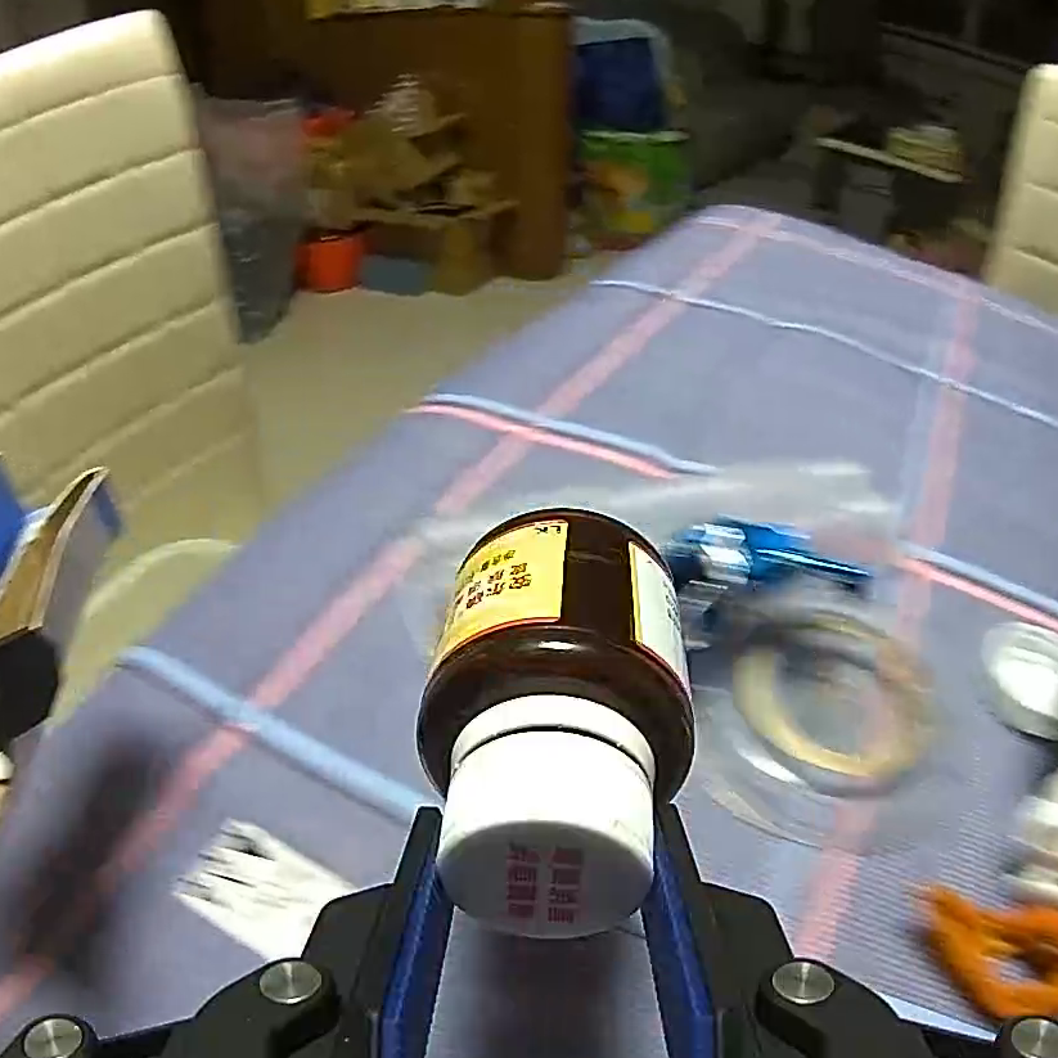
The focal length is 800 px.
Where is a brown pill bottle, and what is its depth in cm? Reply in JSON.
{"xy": [558, 689], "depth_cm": 11.2}
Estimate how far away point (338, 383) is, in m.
1.811
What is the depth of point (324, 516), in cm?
27.4
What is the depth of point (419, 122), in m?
1.832
